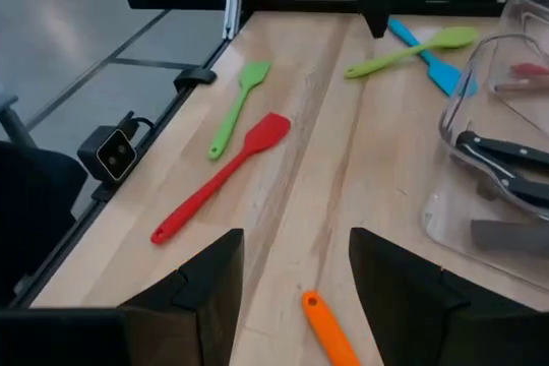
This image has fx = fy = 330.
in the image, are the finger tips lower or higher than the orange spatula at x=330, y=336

higher

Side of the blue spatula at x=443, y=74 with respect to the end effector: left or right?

right

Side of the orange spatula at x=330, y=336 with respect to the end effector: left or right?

right

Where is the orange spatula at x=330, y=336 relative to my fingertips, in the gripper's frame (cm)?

right: 3.8 cm, then down: 13.0 cm, then forward: 8.7 cm

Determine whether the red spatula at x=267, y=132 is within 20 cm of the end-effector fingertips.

nope

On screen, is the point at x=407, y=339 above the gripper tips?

nope

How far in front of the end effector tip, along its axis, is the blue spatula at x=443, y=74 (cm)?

34.5 cm

